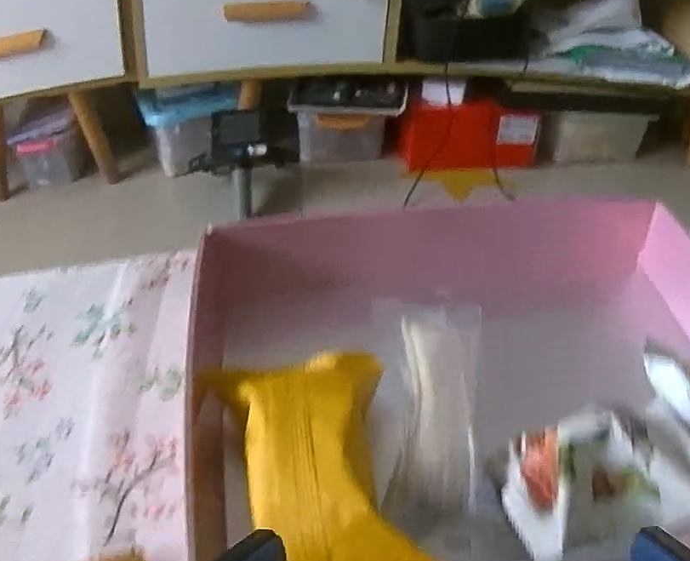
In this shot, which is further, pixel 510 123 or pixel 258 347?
pixel 510 123

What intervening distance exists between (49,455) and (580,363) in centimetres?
25.5

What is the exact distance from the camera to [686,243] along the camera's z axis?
304 millimetres

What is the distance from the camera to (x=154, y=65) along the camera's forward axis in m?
0.903

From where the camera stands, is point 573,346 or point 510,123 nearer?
point 573,346

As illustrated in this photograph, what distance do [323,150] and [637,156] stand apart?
621 mm

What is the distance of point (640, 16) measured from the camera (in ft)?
3.178

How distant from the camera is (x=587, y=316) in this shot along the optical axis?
31.9 cm

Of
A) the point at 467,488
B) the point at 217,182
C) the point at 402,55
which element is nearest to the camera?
the point at 467,488

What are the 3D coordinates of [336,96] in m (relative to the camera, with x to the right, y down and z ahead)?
(-0.021, -0.296, 0.998)

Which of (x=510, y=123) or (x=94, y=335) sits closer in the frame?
(x=94, y=335)

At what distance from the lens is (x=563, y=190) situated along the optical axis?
105.1 centimetres

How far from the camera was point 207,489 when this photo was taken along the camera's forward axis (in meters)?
0.213

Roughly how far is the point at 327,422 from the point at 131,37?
842 millimetres

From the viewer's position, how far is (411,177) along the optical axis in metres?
1.057

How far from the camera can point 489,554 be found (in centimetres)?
20.0

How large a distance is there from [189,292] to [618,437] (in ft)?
0.761

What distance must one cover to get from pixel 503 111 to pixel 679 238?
0.754 metres

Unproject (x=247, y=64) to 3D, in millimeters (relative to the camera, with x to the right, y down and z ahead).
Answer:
(-156, -330, 925)

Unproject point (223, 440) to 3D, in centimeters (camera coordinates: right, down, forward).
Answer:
(-5.2, 6.4, 25.6)

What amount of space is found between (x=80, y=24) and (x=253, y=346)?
764mm

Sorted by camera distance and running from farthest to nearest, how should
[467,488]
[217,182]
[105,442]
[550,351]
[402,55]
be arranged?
1. [217,182]
2. [402,55]
3. [550,351]
4. [105,442]
5. [467,488]

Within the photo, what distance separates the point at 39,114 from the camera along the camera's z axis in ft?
3.280
